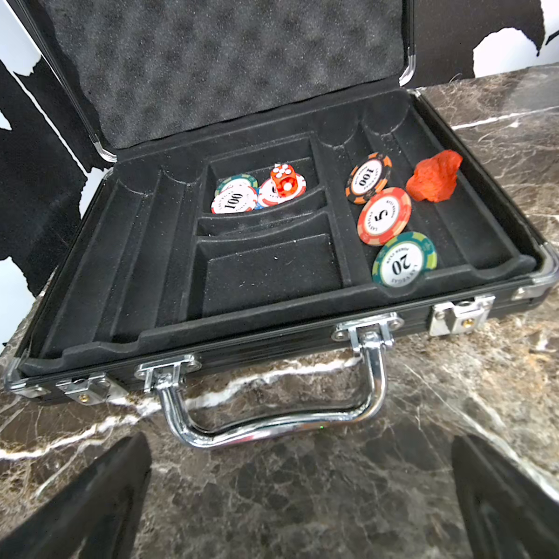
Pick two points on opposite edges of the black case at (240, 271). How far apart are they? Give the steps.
Real size ~ 30.3 cm
Opposite edges: (10, 390), (471, 153)
Size in pixels = sqrt((471 - 10)**2 + (390 - 153)**2) = 518 px
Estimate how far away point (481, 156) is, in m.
0.258
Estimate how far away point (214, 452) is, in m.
0.160
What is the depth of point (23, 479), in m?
0.171
